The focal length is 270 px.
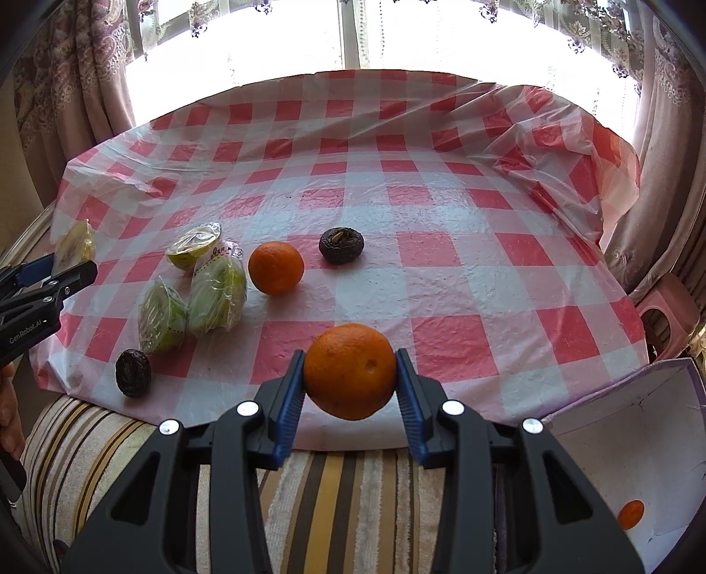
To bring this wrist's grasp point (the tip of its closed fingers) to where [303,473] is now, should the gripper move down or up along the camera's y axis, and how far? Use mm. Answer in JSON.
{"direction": "down", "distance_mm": 69}

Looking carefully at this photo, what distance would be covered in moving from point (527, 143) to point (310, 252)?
0.373 meters

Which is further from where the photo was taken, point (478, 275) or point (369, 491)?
point (478, 275)

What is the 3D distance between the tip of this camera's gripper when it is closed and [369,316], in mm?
79

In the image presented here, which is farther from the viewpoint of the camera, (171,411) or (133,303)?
(133,303)

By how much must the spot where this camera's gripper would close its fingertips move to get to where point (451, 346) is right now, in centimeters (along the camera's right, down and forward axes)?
(6.9, 0.3, 5.2)

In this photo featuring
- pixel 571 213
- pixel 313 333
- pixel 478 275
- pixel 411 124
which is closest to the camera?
pixel 313 333

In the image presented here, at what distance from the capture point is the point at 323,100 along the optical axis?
486 mm

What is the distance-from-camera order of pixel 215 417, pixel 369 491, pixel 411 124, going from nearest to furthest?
1. pixel 369 491
2. pixel 215 417
3. pixel 411 124

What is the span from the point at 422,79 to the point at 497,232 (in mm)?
433

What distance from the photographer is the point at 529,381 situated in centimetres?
15.4

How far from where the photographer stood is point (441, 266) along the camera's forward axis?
23.9cm

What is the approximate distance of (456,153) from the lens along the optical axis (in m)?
0.449

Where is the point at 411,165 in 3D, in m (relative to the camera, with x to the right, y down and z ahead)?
(0.098, -0.206, 0.409)

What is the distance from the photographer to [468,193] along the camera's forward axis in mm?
337

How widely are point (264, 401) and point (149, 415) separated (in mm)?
152

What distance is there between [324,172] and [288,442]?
15.97 inches

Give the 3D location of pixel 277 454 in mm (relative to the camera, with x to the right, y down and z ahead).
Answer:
(-21, 46, 64)

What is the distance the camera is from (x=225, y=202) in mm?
364

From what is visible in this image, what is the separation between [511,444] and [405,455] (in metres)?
0.101

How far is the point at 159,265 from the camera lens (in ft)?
0.897

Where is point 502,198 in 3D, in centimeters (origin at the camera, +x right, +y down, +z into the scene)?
(21.4, -13.1, 32.8)

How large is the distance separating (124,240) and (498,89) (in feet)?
2.348

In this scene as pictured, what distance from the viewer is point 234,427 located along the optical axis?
6.6 centimetres

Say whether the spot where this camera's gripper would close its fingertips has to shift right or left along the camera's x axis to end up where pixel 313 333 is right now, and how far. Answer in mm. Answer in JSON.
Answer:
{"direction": "left", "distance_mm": 29}

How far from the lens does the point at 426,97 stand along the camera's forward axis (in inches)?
18.15

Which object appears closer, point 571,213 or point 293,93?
point 571,213
